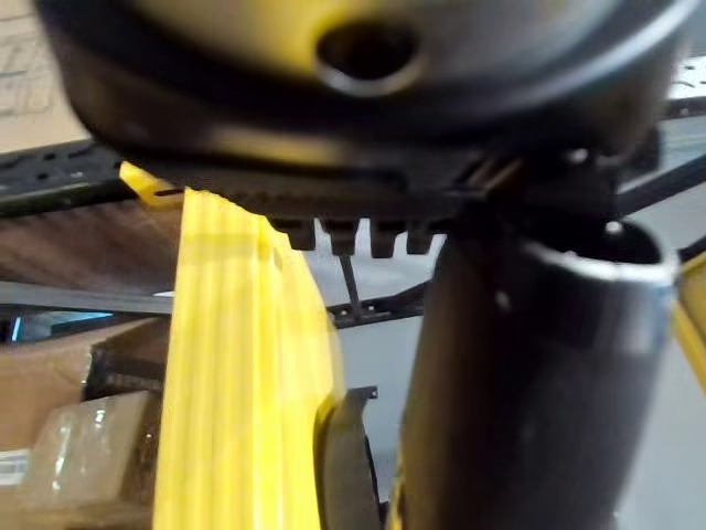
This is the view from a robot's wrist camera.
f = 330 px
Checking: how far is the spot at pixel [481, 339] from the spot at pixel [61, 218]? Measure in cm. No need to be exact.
about 32 centimeters

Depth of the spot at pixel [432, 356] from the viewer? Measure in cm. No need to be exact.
about 6 centimeters

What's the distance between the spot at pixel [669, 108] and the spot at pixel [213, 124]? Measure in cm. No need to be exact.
about 35 centimeters

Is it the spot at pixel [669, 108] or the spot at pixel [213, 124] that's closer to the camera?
the spot at pixel [213, 124]

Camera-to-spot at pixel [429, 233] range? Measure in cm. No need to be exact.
about 8 centimeters

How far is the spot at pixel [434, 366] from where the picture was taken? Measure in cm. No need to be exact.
about 6 centimeters

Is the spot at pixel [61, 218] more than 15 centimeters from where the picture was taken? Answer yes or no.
yes

